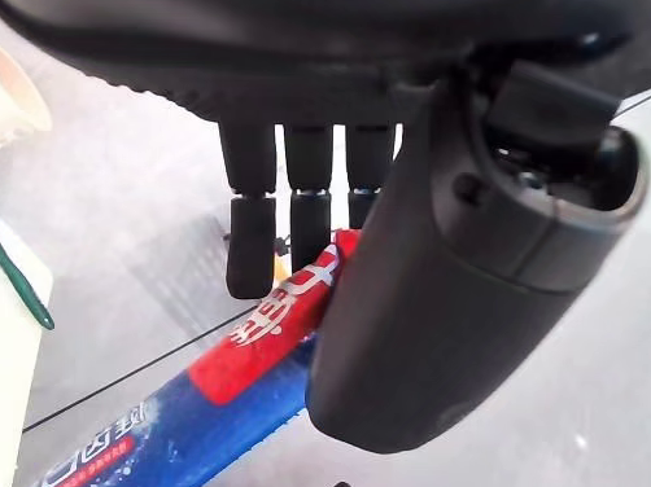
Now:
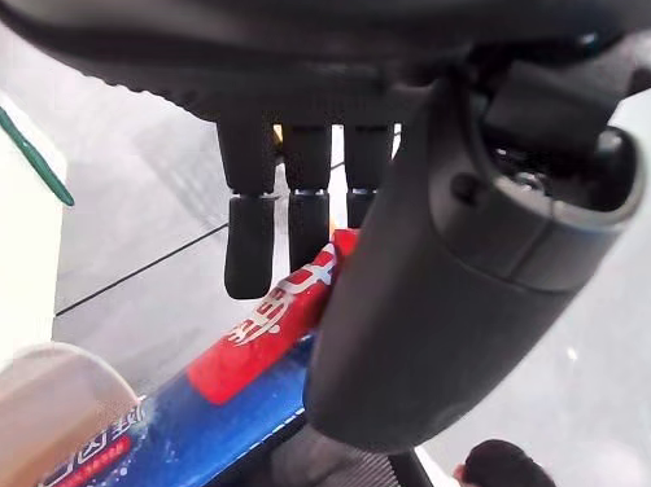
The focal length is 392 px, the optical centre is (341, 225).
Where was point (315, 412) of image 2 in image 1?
on the gripper
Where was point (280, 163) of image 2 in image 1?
on the gripper
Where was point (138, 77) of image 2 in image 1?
on the gripper
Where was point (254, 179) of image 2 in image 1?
on the gripper
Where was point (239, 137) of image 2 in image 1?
on the gripper
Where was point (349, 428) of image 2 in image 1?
on the gripper
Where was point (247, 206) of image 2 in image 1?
on the gripper
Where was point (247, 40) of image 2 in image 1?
on the gripper
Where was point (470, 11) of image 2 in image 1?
on the gripper
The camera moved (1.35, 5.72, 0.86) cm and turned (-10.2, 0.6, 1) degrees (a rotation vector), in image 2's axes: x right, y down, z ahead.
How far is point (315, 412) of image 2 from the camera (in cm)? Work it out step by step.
Match in image 1: it moves with the camera, so can't triangulate
Depth by eye ≈ 7.7 cm
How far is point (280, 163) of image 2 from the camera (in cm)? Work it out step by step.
Match in image 1: it moves with the camera, so can't triangulate
Depth by eye ≈ 6.0 cm
